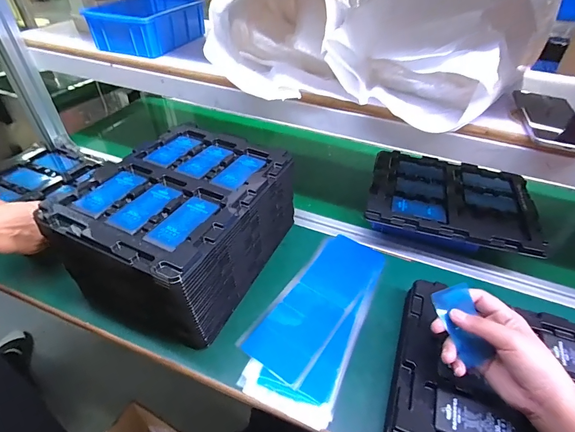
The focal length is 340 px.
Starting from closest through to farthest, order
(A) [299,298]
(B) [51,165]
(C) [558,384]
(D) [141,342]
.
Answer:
(C) [558,384], (D) [141,342], (A) [299,298], (B) [51,165]

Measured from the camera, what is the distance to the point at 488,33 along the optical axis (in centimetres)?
41.3

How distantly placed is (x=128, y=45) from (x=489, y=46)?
568 mm

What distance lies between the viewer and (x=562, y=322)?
42.5cm

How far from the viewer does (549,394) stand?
29.5cm

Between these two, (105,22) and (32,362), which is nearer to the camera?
(105,22)

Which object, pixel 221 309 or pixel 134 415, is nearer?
pixel 221 309

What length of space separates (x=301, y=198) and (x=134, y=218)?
0.352 metres

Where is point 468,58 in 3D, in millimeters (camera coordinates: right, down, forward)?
(221, -192, 405)

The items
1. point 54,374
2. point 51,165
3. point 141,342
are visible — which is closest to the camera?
point 141,342

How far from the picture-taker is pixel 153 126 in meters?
1.166

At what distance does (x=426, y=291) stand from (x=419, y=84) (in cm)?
30.0

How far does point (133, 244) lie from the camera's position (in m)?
0.387

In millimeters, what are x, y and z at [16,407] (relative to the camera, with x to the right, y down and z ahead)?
(-461, 326, 613)

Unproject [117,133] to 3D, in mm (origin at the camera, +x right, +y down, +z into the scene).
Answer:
(-561, -273, 1160)

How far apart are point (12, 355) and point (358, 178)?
125.9 cm

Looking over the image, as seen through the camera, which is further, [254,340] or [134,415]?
[134,415]

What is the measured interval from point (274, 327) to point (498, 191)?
0.462 metres

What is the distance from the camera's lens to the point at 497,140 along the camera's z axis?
44.6 cm

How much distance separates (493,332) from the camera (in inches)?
12.93

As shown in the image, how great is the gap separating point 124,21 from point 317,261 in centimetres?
51.4

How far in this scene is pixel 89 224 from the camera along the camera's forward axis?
1.349 feet

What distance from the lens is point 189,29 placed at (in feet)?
2.194
